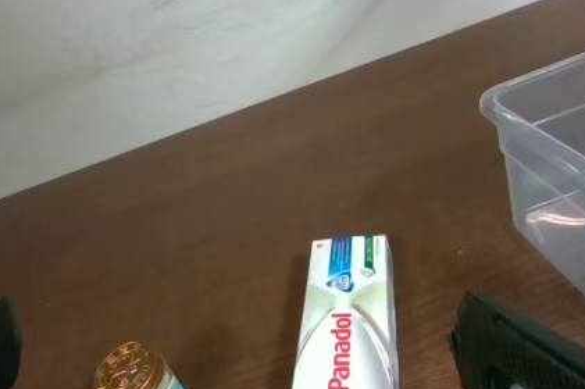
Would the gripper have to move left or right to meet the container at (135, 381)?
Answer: left
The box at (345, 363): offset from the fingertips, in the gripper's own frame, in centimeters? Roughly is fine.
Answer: 6 to the right / 13 down / 9 forward
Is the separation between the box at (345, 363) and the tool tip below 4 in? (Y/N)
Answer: N.
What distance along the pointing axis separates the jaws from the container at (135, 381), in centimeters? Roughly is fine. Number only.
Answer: 8
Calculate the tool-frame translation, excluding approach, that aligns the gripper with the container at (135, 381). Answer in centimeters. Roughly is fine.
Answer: 5 to the left / 13 down
